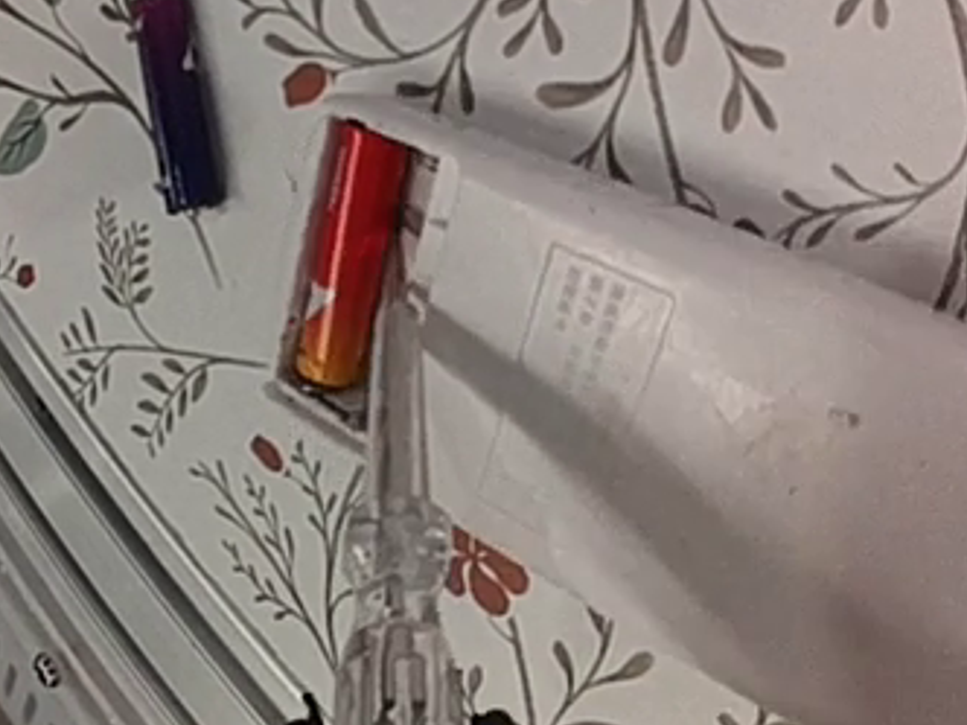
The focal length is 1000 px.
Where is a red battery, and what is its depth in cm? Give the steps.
Location: (359, 214)
Edges: (321, 388), (376, 135)
Size in the image = sqrt((376 - 321)^2 + (388 - 135)^2) = 259 px
True size ≈ 4.2 cm
Distance from the camera = focal length * true size / size in the image = 1000 * 4.2 / 259 = 16.2 cm
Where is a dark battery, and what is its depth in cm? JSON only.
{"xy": [164, 18], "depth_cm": 18.2}
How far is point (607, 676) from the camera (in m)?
0.145
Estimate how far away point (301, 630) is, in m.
0.187
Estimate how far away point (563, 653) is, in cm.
15.0
